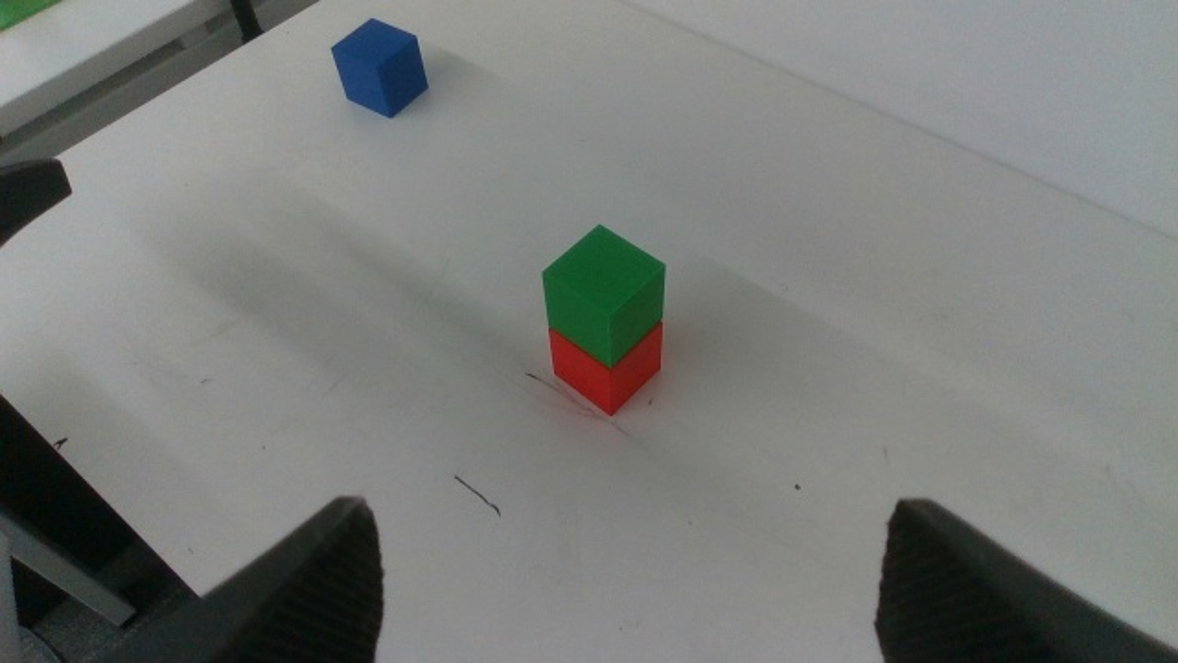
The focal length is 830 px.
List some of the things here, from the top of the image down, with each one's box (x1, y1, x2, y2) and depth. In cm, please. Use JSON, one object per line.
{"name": "blue cube", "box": [331, 18, 427, 118], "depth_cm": 68.1}
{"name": "green cube", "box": [543, 227, 666, 368], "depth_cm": 44.4}
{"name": "red cube", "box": [549, 322, 663, 414], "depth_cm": 50.3}

